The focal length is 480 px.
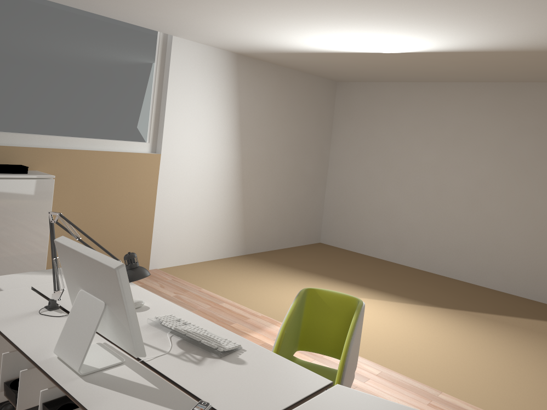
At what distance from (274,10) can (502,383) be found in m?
3.29

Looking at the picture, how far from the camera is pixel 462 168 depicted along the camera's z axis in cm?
644

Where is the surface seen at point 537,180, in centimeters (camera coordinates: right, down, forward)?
(321, -31, 586)

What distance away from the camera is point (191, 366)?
1958 mm

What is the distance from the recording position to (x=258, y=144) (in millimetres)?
6508

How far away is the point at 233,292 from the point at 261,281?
1.87ft

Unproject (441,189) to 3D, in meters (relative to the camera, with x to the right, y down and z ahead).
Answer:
(2.30, -0.21, 6.64)

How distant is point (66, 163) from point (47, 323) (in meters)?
2.71

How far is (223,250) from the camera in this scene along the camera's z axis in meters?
6.36

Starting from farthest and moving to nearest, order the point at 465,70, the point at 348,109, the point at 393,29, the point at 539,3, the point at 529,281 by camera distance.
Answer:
1. the point at 348,109
2. the point at 529,281
3. the point at 465,70
4. the point at 393,29
5. the point at 539,3

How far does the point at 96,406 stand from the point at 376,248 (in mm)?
6086

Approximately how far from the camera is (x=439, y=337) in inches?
176

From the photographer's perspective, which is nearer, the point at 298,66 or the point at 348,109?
the point at 298,66

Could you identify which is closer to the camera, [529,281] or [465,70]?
[465,70]

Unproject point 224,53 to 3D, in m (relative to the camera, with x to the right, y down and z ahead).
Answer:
(-0.60, -1.86, 5.76)

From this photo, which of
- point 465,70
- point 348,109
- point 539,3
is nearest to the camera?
point 539,3

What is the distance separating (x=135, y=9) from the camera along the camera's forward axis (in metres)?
4.11

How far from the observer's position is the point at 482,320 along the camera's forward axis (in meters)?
5.07

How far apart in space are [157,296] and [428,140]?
16.8 feet

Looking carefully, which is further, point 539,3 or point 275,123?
point 275,123

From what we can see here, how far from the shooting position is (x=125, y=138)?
5.10m

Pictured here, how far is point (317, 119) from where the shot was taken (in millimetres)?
7412

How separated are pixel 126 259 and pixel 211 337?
0.52m
